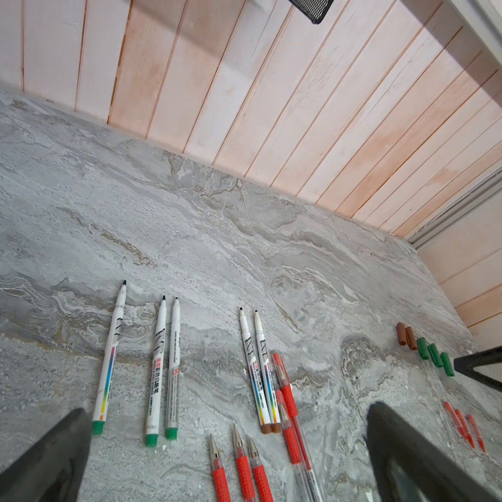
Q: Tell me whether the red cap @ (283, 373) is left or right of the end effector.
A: Right
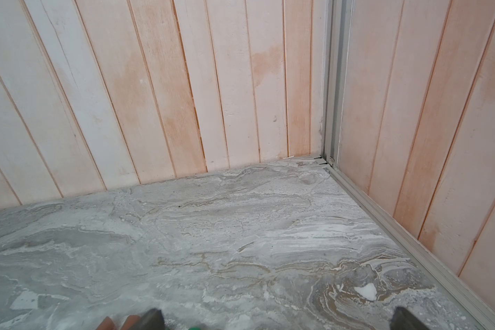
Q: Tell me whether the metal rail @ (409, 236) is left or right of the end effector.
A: Right
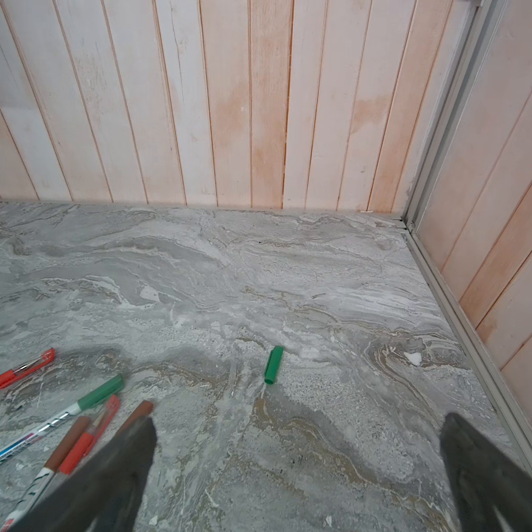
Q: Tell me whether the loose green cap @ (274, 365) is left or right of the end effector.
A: Left
